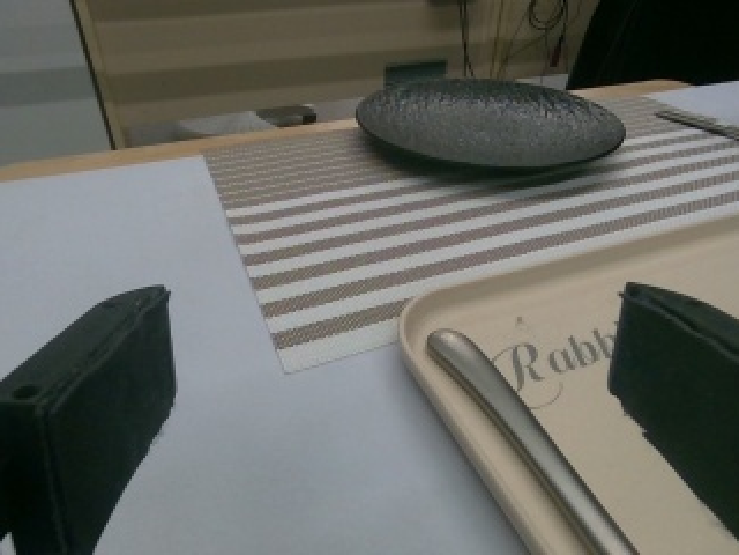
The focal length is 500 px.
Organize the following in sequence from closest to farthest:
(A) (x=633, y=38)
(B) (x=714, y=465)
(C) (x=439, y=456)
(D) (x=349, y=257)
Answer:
(B) (x=714, y=465)
(C) (x=439, y=456)
(D) (x=349, y=257)
(A) (x=633, y=38)

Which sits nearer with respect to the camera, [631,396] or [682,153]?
[631,396]

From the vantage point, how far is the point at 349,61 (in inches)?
57.07

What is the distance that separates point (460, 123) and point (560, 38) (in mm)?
1524

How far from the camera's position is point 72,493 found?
0.193 ft

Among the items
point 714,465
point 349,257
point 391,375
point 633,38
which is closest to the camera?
point 714,465

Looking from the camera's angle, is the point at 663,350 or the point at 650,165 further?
the point at 650,165

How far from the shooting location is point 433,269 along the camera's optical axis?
0.270m

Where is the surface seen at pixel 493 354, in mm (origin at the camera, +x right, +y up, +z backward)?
(52, -33, -216)

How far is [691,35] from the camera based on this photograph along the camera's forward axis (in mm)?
1191

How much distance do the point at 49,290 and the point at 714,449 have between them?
274 mm

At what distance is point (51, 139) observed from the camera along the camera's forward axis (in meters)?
1.197

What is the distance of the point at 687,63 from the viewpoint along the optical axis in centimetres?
120.7

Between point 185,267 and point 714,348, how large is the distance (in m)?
0.243

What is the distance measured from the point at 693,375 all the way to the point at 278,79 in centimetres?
146.4

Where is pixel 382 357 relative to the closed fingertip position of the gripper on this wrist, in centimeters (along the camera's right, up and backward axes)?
(0.3, -2.7, -10.2)

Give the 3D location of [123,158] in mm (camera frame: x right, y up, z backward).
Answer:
(-219, 106, -432)

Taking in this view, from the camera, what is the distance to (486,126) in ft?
1.392

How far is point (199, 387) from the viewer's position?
0.650 ft

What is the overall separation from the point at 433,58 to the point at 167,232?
144.3 cm

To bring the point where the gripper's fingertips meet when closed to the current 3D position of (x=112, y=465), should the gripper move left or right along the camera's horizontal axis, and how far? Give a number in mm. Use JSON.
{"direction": "left", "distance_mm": 39}

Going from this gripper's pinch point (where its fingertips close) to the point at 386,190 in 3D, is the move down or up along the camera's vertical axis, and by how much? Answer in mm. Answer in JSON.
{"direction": "up", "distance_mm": 66}

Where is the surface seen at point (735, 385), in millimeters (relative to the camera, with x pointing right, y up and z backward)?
(50, -15, -71)

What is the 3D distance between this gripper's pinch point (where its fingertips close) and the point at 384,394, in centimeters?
9.5

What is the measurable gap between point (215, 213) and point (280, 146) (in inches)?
4.68

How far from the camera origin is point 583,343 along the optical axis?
0.735ft

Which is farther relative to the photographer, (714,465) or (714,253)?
(714,253)
